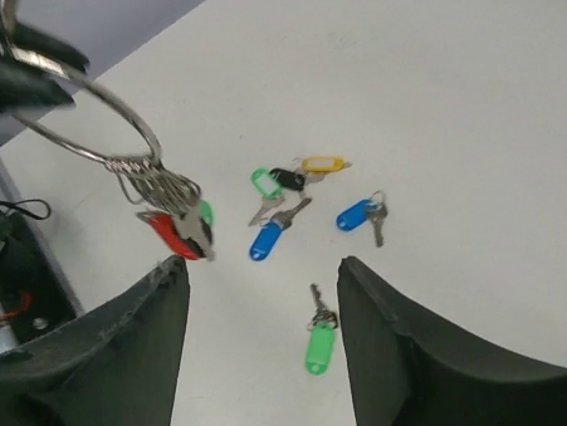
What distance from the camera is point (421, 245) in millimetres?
491

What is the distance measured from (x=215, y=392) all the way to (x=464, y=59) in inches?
18.98

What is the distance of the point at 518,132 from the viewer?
53.4 centimetres

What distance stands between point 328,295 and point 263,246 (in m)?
0.091

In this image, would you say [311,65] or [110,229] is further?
[311,65]

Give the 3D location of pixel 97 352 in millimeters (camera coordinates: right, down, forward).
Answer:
(-29, 22, 76)

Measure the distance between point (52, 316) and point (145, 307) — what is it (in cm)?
51.0

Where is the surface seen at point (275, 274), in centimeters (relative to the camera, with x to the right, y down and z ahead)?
(-0.8, 6.4, 51.2)

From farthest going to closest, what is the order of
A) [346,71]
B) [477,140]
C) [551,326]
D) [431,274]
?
[346,71] > [477,140] > [431,274] > [551,326]

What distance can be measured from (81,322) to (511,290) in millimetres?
434

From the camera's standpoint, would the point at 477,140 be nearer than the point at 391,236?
No

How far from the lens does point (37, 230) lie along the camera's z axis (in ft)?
2.038

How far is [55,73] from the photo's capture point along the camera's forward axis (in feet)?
0.537

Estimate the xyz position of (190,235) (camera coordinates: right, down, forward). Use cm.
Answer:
(-5.2, 1.3, 27.1)

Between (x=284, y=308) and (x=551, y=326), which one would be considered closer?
(x=551, y=326)

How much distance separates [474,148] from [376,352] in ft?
1.593

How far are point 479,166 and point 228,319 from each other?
0.309m

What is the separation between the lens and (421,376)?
7.2cm

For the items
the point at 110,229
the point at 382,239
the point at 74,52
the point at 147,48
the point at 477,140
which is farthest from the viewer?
the point at 147,48

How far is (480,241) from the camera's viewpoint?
479 millimetres

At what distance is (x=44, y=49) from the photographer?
0.163m

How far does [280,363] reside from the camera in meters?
0.462

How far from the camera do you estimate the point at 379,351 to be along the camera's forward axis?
96mm
